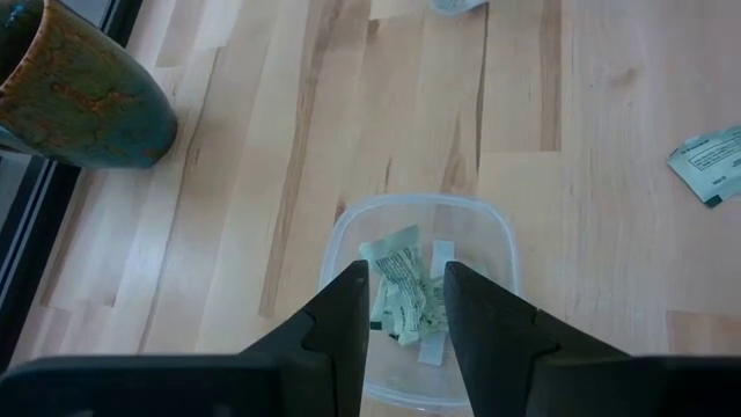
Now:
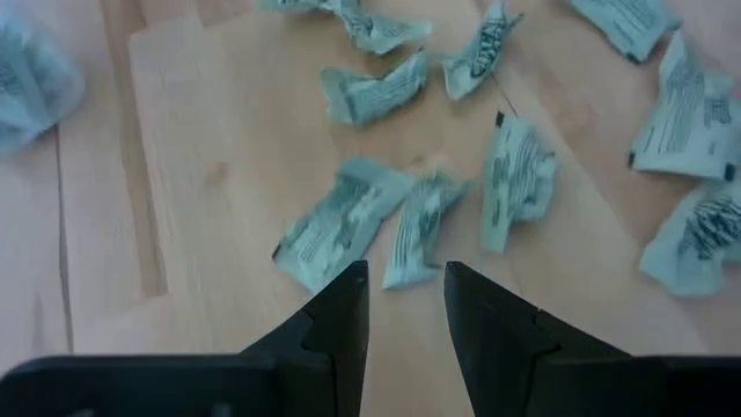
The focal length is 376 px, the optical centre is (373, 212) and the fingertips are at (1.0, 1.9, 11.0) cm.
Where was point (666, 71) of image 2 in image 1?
out of view
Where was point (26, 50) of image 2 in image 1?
out of view
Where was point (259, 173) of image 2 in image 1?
[669, 85]
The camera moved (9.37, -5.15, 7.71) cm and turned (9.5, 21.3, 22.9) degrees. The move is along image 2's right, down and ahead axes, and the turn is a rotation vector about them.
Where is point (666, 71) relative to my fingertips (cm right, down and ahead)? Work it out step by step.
Match in image 1: out of view, so can't triangulate
Depth by eye: about 15.0 cm
Right of the camera = (x - centre x) * depth / focal length = (666 - 373) * 15.0 / 376 = 11.7 cm
Down from the camera = (y - centre y) * depth / focal length = (71 - 212) * 15.0 / 376 = -5.6 cm
From the fingertips = (right, down, depth) - fingertips = (11.7, -5.6, 15.0) - (1.0, 1.9, 11.0) = (10.7, -7.5, 4.0) cm
Between the fingers? no
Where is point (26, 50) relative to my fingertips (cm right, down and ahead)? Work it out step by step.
Match in image 1: out of view, so can't triangulate
Depth by eye: about 18.2 cm
Right of the camera: about -17.0 cm
Down from the camera: about -7.9 cm
From the fingertips = (right, down, depth) - fingertips = (-17.0, -7.9, 18.2) - (1.0, 1.9, 11.0) = (-18.0, -9.8, 7.2) cm
Between the fingers? no
